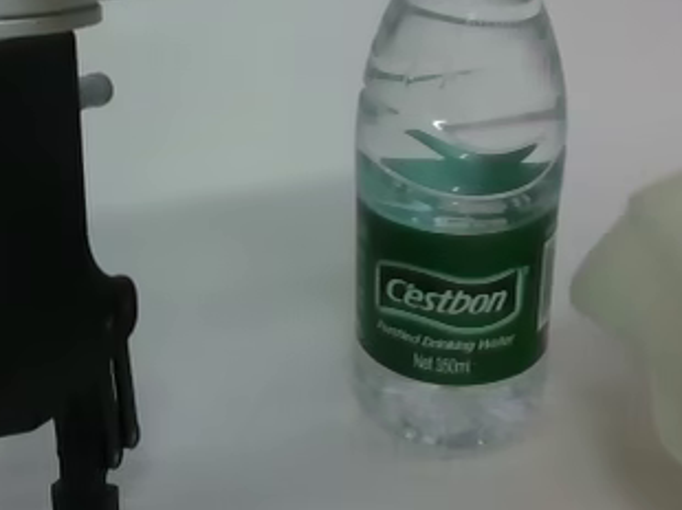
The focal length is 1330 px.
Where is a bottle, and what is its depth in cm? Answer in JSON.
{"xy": [463, 111], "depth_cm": 36.6}
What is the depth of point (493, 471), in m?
0.409
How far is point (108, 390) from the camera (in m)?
0.352
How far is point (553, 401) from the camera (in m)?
0.438
